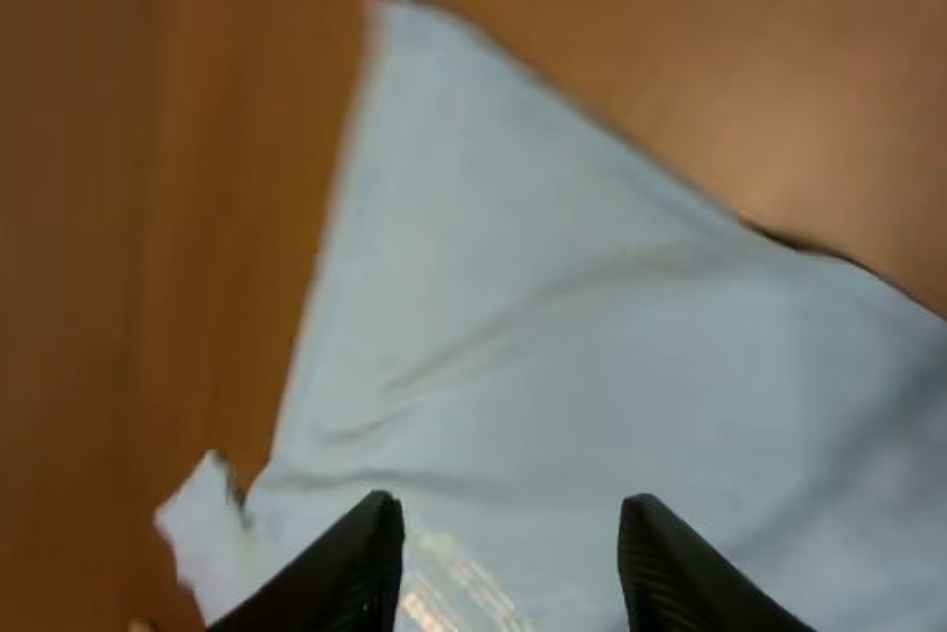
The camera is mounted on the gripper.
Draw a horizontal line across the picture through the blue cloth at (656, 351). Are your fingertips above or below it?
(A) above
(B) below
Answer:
B
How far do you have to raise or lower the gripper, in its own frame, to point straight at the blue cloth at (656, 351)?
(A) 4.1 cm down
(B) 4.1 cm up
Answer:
A
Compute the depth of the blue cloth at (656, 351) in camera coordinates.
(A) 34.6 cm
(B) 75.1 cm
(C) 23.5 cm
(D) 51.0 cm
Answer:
C
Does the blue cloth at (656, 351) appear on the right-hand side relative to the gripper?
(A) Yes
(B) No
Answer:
A
